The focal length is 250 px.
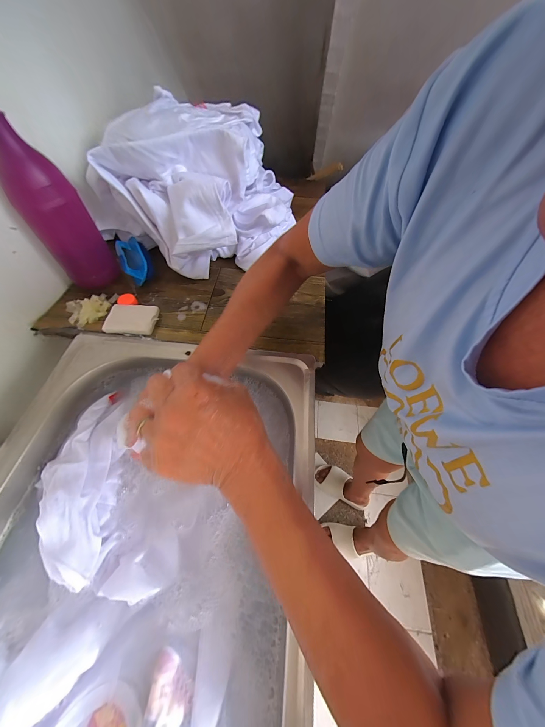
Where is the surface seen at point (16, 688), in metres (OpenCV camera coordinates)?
(-0.228, 0.288, 0.218)

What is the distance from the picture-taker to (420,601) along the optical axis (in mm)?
854

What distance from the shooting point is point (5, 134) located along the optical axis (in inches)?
12.03

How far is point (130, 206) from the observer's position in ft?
1.41

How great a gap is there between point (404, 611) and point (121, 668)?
3.300ft

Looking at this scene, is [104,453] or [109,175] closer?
[104,453]

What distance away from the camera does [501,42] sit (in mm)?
121

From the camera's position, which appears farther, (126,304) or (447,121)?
(126,304)

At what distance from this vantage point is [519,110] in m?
0.12

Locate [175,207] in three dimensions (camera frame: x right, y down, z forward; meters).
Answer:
(-0.159, -0.256, 0.403)

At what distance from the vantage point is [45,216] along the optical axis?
36.6cm

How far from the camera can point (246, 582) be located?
0.28m

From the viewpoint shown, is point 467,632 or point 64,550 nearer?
point 64,550

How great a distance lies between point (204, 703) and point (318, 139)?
1.21 meters

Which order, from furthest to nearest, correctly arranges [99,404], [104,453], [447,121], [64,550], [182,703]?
1. [99,404]
2. [104,453]
3. [64,550]
4. [182,703]
5. [447,121]

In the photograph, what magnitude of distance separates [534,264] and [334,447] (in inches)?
43.94

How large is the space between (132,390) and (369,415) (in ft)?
3.64

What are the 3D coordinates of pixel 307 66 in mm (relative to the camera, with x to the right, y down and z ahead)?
(105, -880, 727)

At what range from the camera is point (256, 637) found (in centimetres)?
25.5

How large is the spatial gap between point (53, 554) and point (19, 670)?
0.09 meters

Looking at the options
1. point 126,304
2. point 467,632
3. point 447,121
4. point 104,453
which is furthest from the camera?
point 467,632

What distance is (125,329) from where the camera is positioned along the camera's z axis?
1.346 ft

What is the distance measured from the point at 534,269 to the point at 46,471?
1.652 ft
